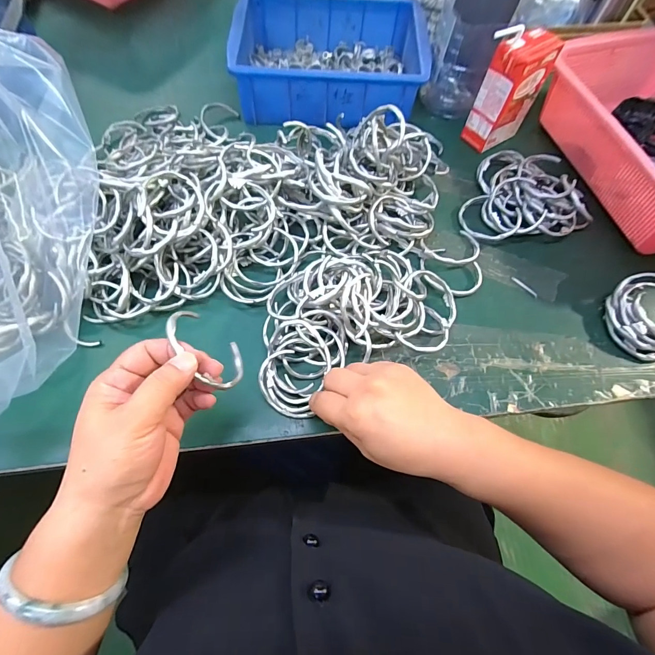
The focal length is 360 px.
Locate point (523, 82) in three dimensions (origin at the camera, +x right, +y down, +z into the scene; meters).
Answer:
(0.223, -0.278, 0.439)

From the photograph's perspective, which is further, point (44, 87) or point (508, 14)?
point (508, 14)

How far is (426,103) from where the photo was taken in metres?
0.518

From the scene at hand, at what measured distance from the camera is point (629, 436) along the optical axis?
101.8cm

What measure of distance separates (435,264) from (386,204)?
0.087 metres

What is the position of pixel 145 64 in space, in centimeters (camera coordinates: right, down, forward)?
(-27.3, -38.9, 54.2)

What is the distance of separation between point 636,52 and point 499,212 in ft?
0.936

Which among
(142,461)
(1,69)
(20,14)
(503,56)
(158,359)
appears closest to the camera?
(142,461)

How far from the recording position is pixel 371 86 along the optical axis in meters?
0.449

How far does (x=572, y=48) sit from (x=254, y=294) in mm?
486

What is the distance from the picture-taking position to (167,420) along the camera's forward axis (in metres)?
0.247

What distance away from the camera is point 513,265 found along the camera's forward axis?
41.4 centimetres

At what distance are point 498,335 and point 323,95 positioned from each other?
355 mm

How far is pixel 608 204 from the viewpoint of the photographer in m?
0.440

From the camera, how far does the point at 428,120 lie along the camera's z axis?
1.704ft

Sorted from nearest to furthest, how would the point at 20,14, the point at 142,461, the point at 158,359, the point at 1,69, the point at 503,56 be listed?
the point at 142,461
the point at 158,359
the point at 1,69
the point at 503,56
the point at 20,14

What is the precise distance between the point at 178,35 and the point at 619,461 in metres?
1.409

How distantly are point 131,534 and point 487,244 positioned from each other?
0.436 meters

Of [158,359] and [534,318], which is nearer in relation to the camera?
[158,359]

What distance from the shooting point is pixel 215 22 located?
0.594 meters

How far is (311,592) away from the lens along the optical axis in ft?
0.595

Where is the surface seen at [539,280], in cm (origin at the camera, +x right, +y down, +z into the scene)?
(23.2, -5.0, 40.9)
